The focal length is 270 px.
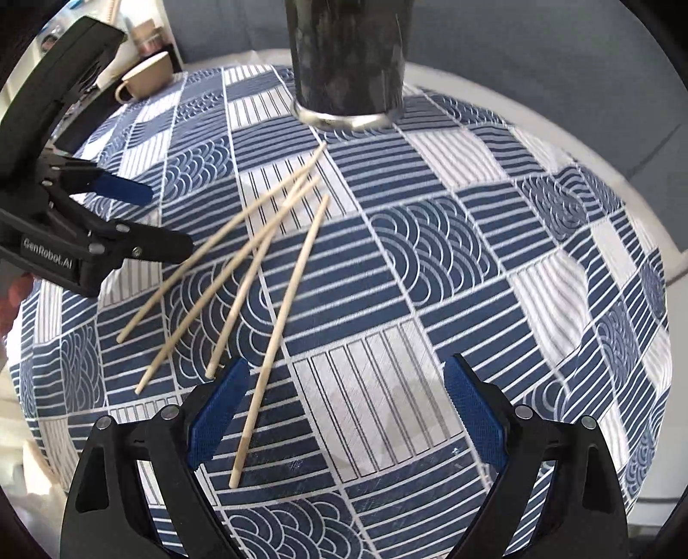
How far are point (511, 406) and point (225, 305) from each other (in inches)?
5.93

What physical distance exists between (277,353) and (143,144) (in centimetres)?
31.0

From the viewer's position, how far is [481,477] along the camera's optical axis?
10.6cm

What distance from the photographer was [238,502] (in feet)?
0.335

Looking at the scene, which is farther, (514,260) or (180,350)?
(514,260)

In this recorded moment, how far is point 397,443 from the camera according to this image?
0.118 metres

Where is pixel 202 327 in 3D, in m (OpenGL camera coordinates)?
(-0.084, -0.025, -0.142)

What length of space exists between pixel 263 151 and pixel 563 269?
26.7 centimetres

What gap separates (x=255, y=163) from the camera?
0.192 metres

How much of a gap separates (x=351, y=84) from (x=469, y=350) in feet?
0.701

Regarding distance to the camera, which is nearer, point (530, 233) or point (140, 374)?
point (140, 374)

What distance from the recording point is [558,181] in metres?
0.195

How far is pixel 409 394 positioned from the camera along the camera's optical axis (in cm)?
12.8

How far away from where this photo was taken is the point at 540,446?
0.158ft

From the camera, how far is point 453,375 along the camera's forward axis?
0.099 m

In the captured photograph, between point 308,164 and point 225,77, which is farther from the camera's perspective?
point 225,77

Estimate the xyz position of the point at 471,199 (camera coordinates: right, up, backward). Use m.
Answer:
(0.098, 0.066, -0.178)

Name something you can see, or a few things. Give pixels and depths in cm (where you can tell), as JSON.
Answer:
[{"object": "beige cup", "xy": [146, 82]}, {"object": "chopsticks", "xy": [256, 265], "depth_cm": 15.4}, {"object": "holder", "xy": [348, 65], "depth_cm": 15.2}]
